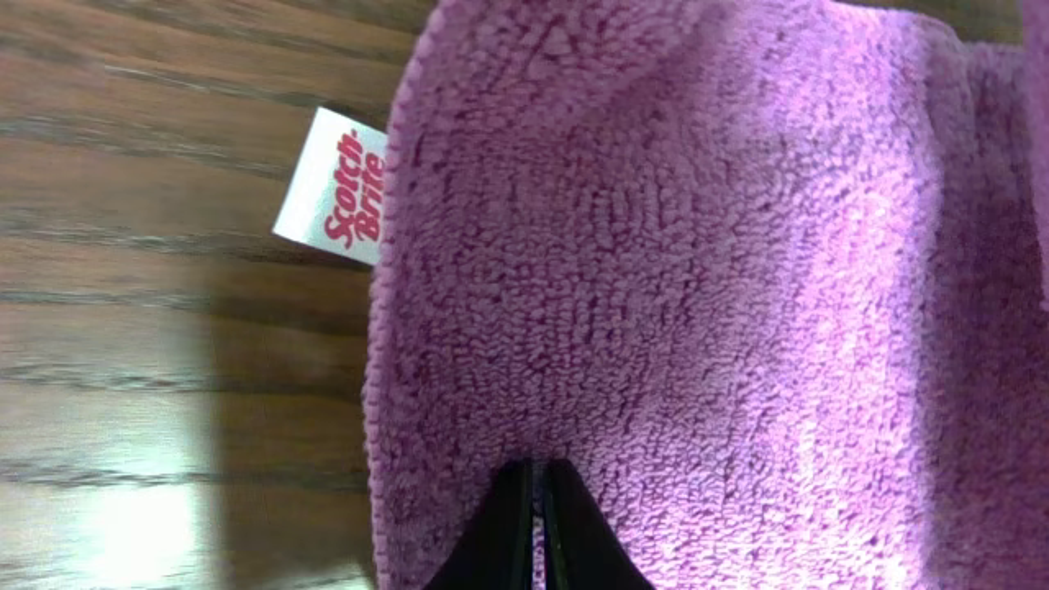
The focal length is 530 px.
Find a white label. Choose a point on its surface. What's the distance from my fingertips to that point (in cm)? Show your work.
Where the fingertips would meet: at (523, 484), depth ≈ 9.5 cm
White label: at (330, 220), depth ≈ 8.2 cm
Forward = object depth − fingertip depth = 8.2 − 9.5 = -1.3 cm
Right of the fingertips ≈ -3.0 cm
Down from the fingertips ≈ -4.5 cm
Distance = √(forward² + right² + down²) = √((-1.3)² + (-3.0)² + (-4.5)²) = 5.6 cm
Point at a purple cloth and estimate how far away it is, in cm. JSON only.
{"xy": [708, 289], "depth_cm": 9.8}
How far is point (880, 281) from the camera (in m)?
0.11
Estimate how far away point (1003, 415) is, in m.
0.12
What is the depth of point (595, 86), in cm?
9.0
